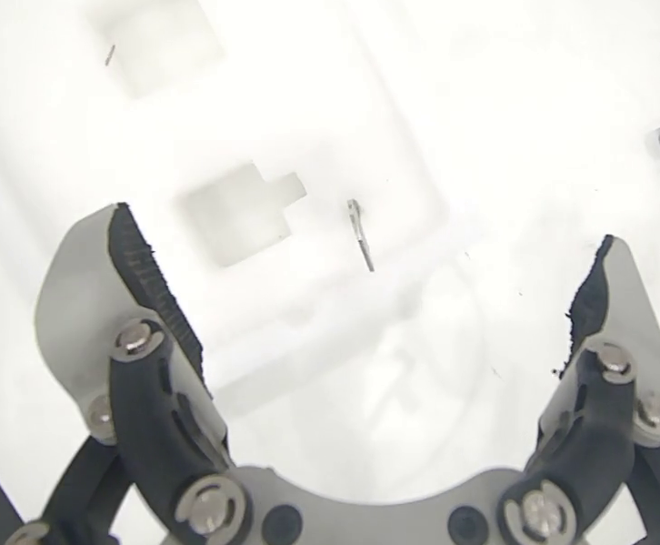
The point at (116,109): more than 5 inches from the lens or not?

yep

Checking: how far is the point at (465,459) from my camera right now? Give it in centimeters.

It's 26.7 centimeters away.

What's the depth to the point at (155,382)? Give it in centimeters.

It's 8.4 centimeters away.

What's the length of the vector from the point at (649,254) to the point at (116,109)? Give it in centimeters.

Close to 31.1 centimeters.

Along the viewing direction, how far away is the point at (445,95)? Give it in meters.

Its depth is about 0.231 meters.

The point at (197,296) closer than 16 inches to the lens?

yep

